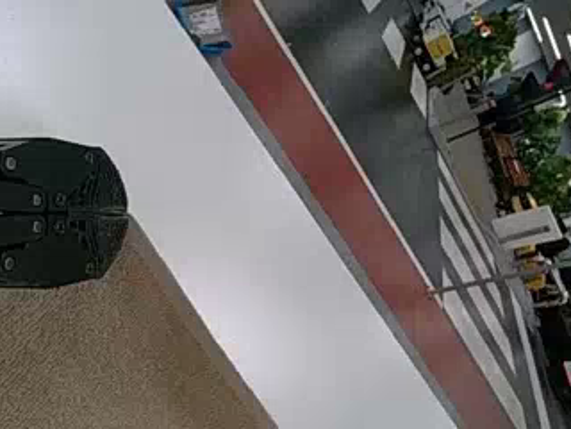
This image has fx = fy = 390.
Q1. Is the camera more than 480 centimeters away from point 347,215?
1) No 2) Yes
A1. 1) No

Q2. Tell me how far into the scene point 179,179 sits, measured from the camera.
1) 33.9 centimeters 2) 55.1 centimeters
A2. 1) 33.9 centimeters

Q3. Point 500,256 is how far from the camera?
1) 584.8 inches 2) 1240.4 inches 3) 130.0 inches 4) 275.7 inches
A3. 4) 275.7 inches

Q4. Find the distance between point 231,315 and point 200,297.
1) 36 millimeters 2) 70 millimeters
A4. 1) 36 millimeters

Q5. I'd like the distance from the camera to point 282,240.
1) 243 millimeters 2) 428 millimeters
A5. 2) 428 millimeters

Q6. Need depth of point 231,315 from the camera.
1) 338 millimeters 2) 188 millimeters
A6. 1) 338 millimeters

